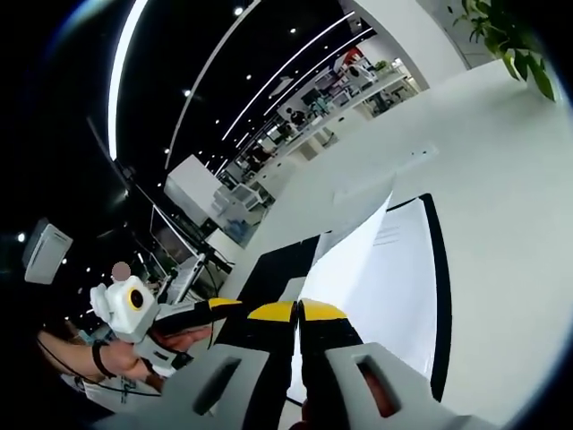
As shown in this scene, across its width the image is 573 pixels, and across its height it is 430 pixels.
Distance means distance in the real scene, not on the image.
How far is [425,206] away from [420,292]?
141mm

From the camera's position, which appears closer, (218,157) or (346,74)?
(346,74)

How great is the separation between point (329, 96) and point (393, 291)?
549.0 centimetres

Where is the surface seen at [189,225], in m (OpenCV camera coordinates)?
(-2.814, 0.165, 4.548)

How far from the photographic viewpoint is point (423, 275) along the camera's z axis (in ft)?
0.547

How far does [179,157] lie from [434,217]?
521.7 cm

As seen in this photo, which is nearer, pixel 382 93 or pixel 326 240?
pixel 326 240

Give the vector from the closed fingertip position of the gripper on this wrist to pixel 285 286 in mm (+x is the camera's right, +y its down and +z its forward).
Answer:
(-21, 72, 236)

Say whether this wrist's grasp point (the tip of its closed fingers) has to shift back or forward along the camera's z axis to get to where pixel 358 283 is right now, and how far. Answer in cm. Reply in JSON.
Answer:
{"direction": "forward", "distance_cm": 10.3}

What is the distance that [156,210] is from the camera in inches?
20.29

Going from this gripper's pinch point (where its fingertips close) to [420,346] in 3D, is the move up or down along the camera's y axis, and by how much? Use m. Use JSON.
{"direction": "down", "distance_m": 0.051}

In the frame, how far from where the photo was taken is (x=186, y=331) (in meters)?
0.195

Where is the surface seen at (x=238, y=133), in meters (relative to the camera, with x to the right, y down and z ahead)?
(-1.749, -2.726, 5.375)

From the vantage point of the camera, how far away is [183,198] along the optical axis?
409.6 cm

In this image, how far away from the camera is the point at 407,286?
0.174m

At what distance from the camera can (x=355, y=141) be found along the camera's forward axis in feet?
2.389

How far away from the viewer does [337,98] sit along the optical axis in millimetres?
3053

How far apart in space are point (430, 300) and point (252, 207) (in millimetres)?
3460

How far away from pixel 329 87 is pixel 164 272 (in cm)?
523.7

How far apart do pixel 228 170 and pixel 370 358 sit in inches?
227.97

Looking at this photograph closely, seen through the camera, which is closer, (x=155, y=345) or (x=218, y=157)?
(x=155, y=345)

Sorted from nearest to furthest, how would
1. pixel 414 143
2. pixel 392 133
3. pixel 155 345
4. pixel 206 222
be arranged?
pixel 155 345, pixel 414 143, pixel 392 133, pixel 206 222

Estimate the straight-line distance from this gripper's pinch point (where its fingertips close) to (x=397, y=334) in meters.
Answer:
0.111

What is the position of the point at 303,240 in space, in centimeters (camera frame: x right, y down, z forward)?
(2.2, 5.1, 45.1)

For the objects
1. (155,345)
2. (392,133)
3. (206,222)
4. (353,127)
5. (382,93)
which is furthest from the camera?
(206,222)

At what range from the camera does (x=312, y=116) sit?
4.978 metres

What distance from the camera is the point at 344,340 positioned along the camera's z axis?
6.8 cm
